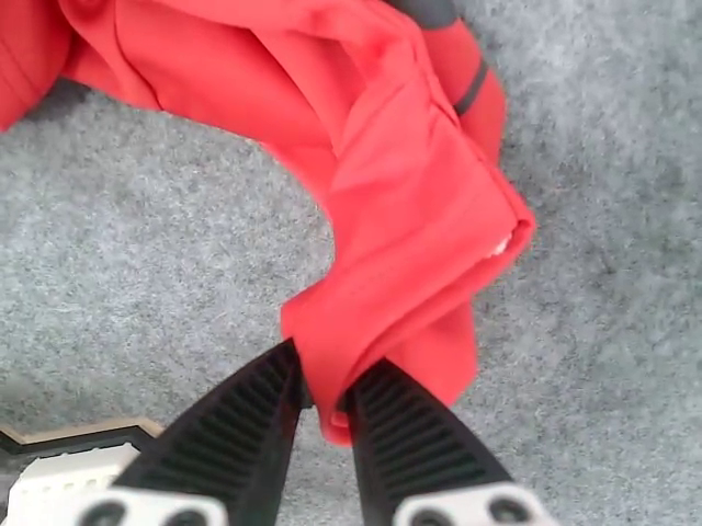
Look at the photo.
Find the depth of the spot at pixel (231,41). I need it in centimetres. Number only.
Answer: 15.4
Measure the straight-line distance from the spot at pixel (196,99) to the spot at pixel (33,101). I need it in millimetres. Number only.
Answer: 57
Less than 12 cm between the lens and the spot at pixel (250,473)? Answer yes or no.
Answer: Yes.
